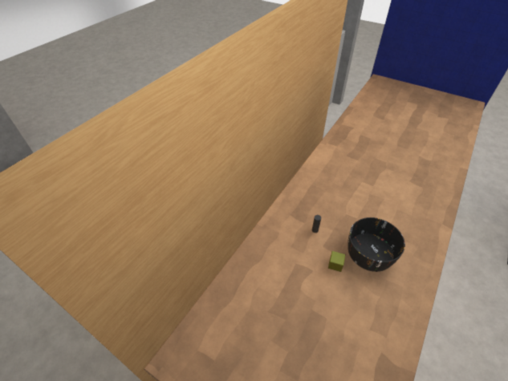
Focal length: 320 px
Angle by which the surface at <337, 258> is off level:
1 deg
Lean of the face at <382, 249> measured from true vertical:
90 deg
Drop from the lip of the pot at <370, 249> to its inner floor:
0.070 metres
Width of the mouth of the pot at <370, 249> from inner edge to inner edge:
0.154 metres
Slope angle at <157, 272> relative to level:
90 deg
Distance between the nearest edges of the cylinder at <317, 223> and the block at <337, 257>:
0.098 metres
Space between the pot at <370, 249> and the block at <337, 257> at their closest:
0.021 metres
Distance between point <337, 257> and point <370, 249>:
0.136 metres
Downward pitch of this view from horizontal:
47 deg
